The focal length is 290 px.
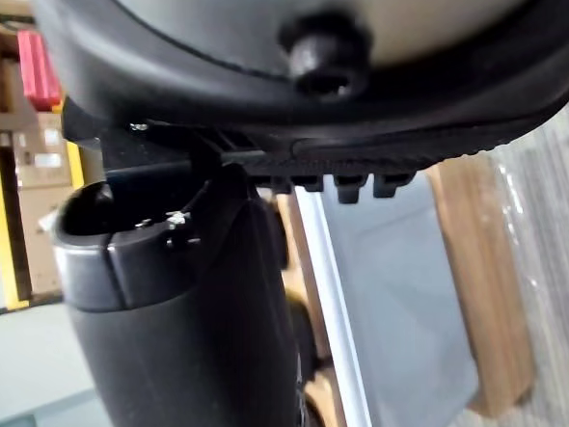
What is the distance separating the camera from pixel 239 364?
6.2 centimetres

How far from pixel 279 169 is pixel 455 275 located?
2.094 feet

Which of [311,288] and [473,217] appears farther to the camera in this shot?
[473,217]

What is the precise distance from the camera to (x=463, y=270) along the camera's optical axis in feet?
1.966

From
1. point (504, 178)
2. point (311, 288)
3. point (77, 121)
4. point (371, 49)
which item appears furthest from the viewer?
point (504, 178)

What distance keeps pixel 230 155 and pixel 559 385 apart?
0.882 meters

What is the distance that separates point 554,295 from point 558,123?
340 mm

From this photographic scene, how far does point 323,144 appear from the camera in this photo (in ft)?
0.218

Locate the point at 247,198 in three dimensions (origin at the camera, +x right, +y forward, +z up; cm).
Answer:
(-0.9, 7.2, 0.4)

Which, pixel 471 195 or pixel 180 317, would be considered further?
pixel 471 195

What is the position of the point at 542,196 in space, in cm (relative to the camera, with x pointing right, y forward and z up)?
(50.7, 54.6, 3.4)

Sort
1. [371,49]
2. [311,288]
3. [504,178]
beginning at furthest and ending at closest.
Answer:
[504,178] > [311,288] > [371,49]

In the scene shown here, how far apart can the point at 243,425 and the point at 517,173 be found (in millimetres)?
718

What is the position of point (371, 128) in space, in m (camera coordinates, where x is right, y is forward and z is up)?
(0.018, 0.060, 0.018)

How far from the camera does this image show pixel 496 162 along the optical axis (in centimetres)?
60.3

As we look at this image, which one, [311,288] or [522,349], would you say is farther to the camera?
[522,349]

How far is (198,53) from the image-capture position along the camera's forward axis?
0.051 m

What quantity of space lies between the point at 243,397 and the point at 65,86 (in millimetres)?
76

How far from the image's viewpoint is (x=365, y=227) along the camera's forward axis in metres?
0.445

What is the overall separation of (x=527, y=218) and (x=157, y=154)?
73.6 cm

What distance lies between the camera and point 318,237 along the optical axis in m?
0.383

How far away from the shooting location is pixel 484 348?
635 mm

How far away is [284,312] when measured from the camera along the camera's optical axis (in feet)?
0.261
